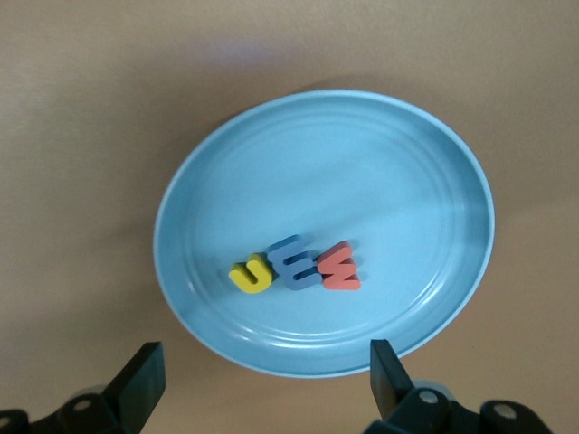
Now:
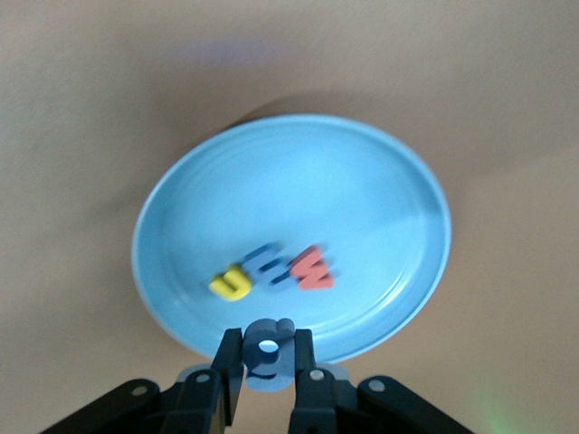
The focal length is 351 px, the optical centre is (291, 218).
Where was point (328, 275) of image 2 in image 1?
[356, 275]
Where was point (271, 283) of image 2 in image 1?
[295, 278]
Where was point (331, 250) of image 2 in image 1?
[362, 247]
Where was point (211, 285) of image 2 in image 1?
[230, 274]
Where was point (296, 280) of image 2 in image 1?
[321, 278]
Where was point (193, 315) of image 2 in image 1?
[207, 307]
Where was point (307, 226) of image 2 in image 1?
[339, 217]
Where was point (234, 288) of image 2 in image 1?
[254, 280]
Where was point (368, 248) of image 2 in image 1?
[402, 246]
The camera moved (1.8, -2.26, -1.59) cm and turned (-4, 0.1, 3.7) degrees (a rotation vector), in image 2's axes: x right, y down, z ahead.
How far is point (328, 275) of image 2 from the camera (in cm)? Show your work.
Same point in image 1: (356, 275)
Lens distortion: small
Without the rotation = (356, 275) rotated by (4, -0.1, -3.7) degrees = (358, 246)
Parallax in x = 358 - 328 = 30 px
Pixels from centre = 358 - 291 = 67 px
Depth = (focal length × move right - pixels from centre × move ahead) / parallax = (351 × 1.8 - 67 × (-1.59)) / 30 = (631.8 - (-106.53)) / 30 = 738.33 / 30 = 24.6 cm
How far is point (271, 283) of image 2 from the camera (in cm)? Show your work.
Same point in image 1: (295, 278)
Lens distortion: small
Without the rotation = (295, 278) rotated by (4, -0.1, -3.7) degrees = (297, 253)
Parallax in y = 253 - 283 = -30 px
Pixels from centre = 253 - 218 = 35 px
Depth = (focal length × move down - pixels from centre × move ahead) / parallax = (351 × (-2.26) - 35 × (-1.59)) / (-30) = (-793.26 - (-55.65)) / (-30) = -737.61 / (-30) = 24.6 cm
